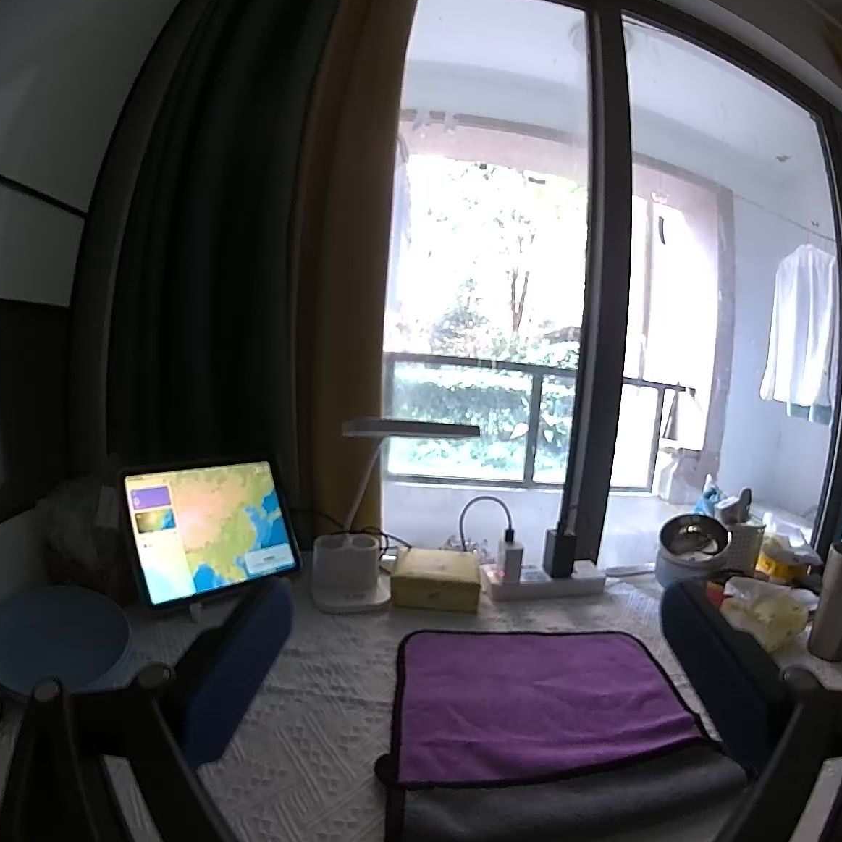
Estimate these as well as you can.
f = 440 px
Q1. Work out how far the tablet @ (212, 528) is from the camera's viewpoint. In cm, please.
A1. Depth: 49.9 centimetres.

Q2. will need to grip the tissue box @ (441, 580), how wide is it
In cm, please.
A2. That'd be about 11.5 centimetres.

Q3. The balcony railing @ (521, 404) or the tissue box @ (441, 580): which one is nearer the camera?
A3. That's the tissue box.

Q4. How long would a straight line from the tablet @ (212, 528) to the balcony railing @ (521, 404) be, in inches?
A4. They're about 22.2 inches apart.

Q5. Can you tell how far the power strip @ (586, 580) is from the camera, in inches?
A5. About 25.6 inches from the camera.

